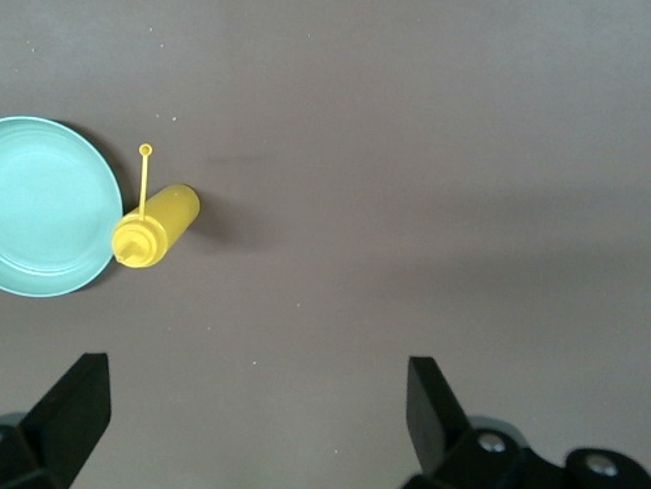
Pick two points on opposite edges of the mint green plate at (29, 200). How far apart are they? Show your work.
Physical span ≈ 19.5 cm
Opposite edges: (9, 291), (48, 122)
Span in pixels = sqrt((48 - 9)^2 + (291 - 122)^2) = 173 px
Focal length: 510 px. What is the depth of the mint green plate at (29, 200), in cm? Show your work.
Depth = focal length * physical span / span in pixels = 510 * 19.5 / 173 = 57.5 cm
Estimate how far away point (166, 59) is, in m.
0.534
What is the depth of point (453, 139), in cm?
54.3
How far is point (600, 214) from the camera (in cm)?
55.5
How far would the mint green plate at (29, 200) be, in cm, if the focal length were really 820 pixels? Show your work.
Depth = focal length * physical span / span in pixels = 820 * 19.5 / 173 = 92.4 cm
